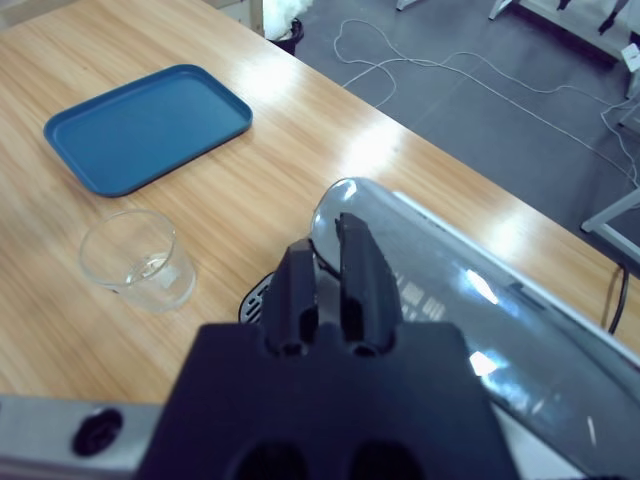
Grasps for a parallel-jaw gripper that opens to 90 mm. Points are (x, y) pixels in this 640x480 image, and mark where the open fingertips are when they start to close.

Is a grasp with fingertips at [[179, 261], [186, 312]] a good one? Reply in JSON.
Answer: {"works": false, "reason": "finger_hits_object"}

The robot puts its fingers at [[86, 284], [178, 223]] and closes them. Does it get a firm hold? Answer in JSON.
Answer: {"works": true}

